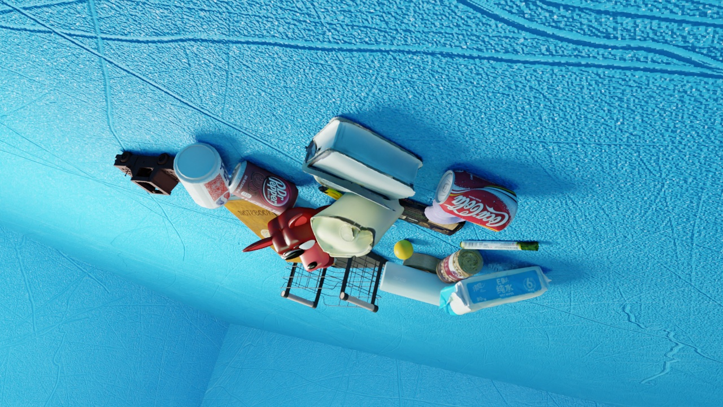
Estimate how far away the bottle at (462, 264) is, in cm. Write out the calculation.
Opposite edges: (437, 275), (481, 256)
Physical size ~ 9.8 cm
Size in the image = sqrt((481 - 437)**2 + (275 - 256)**2) = 48 px
Focal length ~ 520 px
Distance from the camera = focal length * physical size / size in the image = 520 * 9.8 / 48 = 106.2 cm
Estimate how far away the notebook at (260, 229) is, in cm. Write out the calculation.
Opposite edges: (230, 197), (301, 261)
Physical size ~ 20.2 cm
Size in the image = sqrt((301 - 230)**2 + (261 - 197)**2) = 96 px
Distance from the camera = focal length * physical size / size in the image = 520 * 20.2 / 96 = 109.4 cm
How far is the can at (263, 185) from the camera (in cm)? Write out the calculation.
Opposite edges: (232, 174), (295, 202)
Physical size ~ 12.3 cm
Size in the image = sqrt((295 - 232)**2 + (202 - 174)**2) = 69 px
Distance from the camera = focal length * physical size / size in the image = 520 * 12.3 / 69 = 92.7 cm
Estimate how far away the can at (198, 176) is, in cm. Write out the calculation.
Opposite edges: (184, 146), (224, 203)
Physical size ~ 12.4 cm
Size in the image = sqrt((224 - 184)**2 + (203 - 146)**2) = 70 px
Distance from the camera = focal length * physical size / size in the image = 520 * 12.4 / 70 = 92.1 cm
